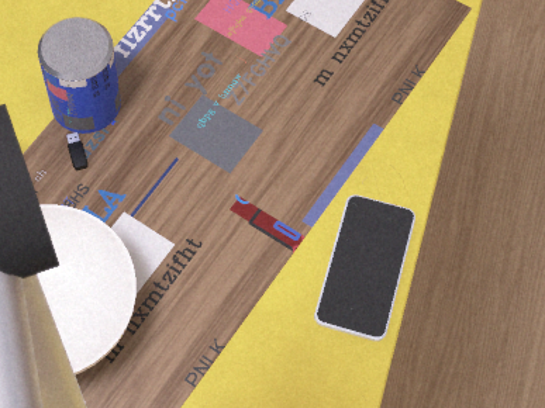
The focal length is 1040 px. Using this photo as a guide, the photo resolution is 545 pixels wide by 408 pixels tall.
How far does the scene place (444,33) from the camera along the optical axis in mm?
1164

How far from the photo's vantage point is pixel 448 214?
1.888 m

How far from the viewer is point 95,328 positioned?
0.986m

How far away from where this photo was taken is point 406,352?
5.813ft

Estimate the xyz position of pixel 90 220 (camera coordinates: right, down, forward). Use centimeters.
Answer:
(-17.2, 1.5, 98.0)

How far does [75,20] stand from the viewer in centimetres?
101.5

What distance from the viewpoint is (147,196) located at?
105.9 cm

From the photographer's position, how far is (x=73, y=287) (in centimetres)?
100.6

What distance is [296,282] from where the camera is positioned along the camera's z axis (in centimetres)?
102.8

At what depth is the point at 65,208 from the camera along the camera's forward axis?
38.56 inches
